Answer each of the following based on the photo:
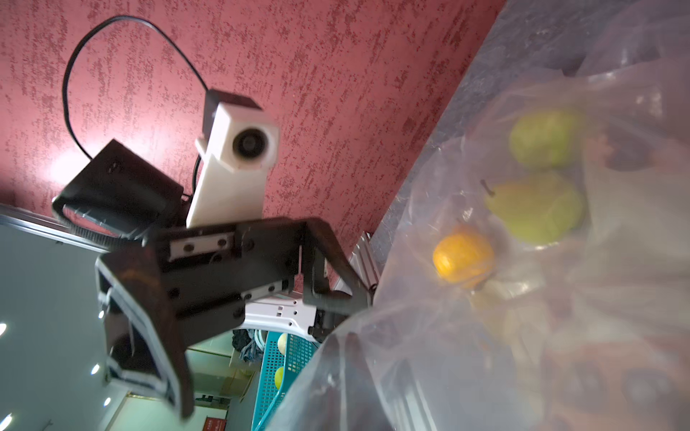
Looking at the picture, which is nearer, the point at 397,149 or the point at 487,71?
the point at 487,71

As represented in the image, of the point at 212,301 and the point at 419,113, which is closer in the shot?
the point at 212,301

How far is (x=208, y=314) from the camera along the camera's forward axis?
0.158 metres

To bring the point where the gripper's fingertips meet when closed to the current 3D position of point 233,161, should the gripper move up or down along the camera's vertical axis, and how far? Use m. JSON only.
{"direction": "up", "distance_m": 0.078}

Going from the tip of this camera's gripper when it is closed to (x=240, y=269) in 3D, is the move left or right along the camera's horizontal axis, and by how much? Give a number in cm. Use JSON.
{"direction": "left", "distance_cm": 7.2}

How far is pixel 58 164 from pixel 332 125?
2.167ft

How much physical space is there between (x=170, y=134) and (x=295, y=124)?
0.977ft

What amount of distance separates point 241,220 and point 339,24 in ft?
1.699

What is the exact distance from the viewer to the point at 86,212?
0.586 ft

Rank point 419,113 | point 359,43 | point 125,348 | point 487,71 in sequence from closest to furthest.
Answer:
point 125,348, point 487,71, point 359,43, point 419,113

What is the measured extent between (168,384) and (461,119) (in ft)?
1.839

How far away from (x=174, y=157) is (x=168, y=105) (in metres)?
0.112

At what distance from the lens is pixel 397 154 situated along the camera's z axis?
662 millimetres

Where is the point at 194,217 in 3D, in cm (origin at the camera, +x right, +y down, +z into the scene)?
(-9.7, 0.4, 16.1)

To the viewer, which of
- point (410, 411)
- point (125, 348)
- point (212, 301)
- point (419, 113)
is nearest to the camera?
point (125, 348)

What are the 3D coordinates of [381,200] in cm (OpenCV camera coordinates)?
(12.0, -2.9, 71.8)

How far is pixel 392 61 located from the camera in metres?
0.566

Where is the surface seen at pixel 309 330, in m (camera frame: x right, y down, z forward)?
(-0.052, 0.188, 0.409)

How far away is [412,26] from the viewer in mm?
541

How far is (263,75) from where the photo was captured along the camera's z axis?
0.546 meters

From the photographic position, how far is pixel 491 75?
45.7 cm

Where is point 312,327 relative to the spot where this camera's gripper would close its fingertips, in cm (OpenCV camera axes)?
(-4.9, 13.3, 31.5)

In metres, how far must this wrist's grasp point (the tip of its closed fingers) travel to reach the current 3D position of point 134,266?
0.104

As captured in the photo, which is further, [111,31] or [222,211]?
[111,31]

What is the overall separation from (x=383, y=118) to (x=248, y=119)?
0.538m

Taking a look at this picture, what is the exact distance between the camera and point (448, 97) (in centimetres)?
61.4

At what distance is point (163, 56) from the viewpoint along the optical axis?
50.9cm
